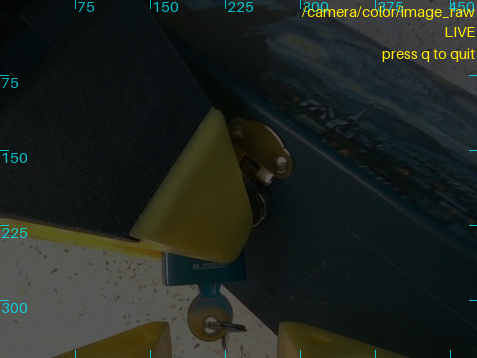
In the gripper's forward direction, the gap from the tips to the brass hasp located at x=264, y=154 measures 0.029 metres.
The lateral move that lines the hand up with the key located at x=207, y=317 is 0.005 metres to the left.
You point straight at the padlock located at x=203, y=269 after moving 0.006 metres to the left and 0.011 metres up.
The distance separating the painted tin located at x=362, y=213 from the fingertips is 0.049 metres.
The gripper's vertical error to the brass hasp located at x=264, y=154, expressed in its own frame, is 0.041 metres up.
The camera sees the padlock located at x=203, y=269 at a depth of 0.103 metres.
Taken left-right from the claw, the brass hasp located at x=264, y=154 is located 0.012 metres to the right.
